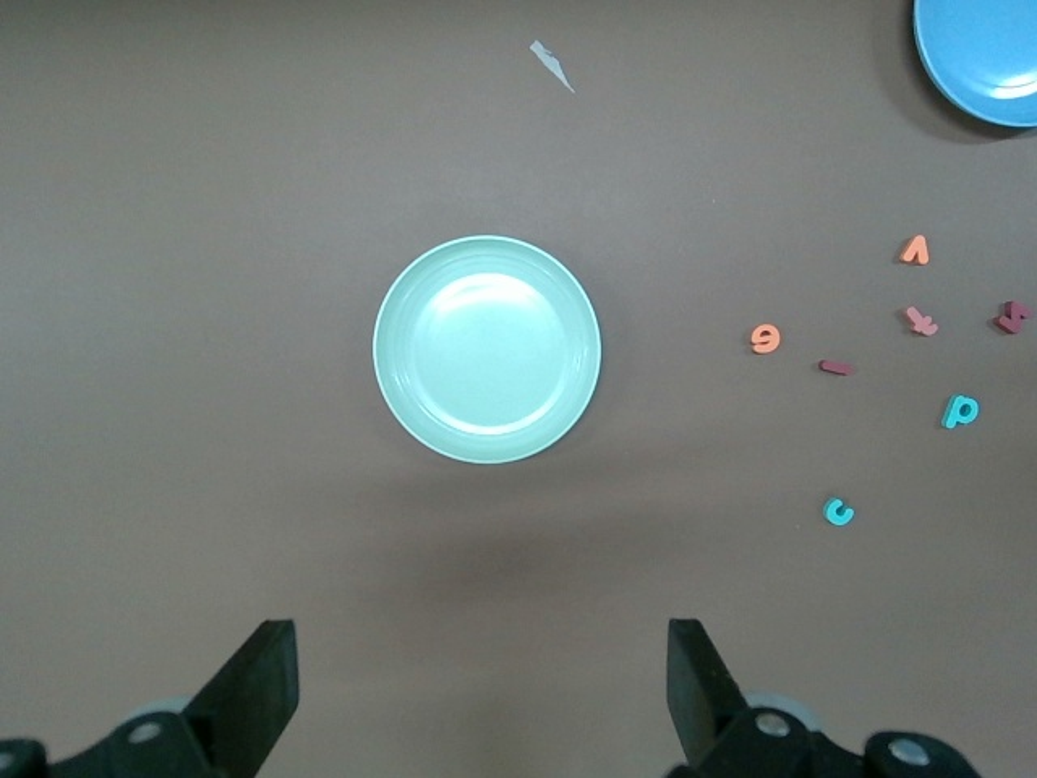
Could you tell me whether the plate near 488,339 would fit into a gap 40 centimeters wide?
Yes.
